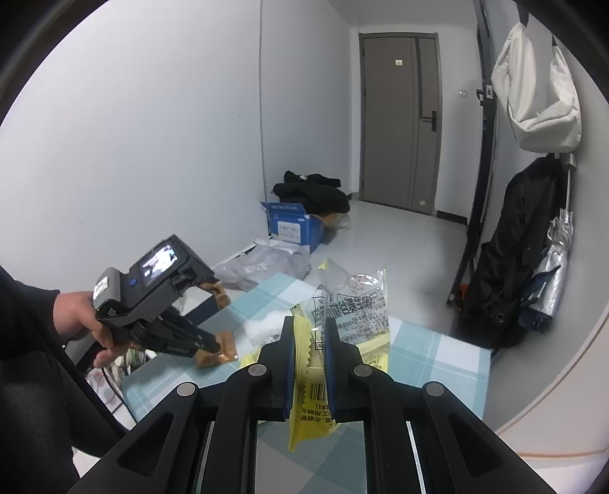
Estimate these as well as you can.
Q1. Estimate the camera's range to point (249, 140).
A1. Maybe 1.09 meters.

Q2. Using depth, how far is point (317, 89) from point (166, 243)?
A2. Straight line: 1.81 meters.

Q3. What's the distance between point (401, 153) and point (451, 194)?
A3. Around 0.64 meters.

